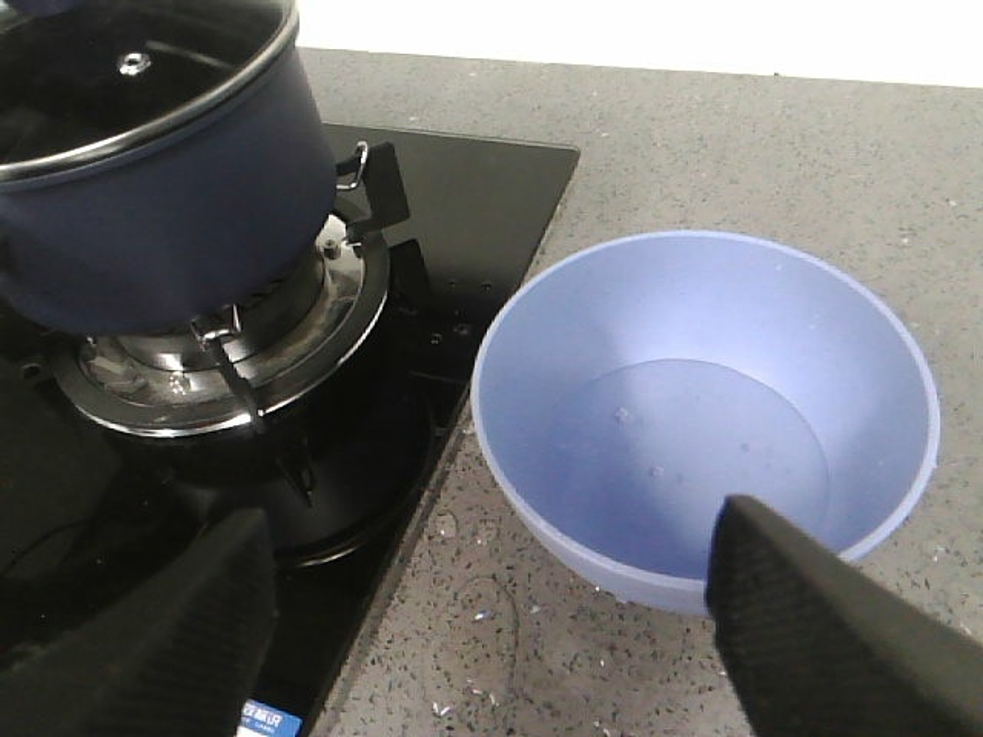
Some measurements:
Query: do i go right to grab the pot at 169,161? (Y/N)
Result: N
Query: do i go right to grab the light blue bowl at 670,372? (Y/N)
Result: Y
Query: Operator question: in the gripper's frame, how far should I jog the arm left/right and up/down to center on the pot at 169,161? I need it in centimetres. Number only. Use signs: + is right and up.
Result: [-10.8, 4.2]
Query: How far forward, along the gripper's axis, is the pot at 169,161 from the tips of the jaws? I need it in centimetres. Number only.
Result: 16.3
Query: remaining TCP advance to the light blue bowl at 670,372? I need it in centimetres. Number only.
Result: 20.7
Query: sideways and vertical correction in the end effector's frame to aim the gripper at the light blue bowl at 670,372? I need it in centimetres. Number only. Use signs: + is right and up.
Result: [7.9, -5.4]
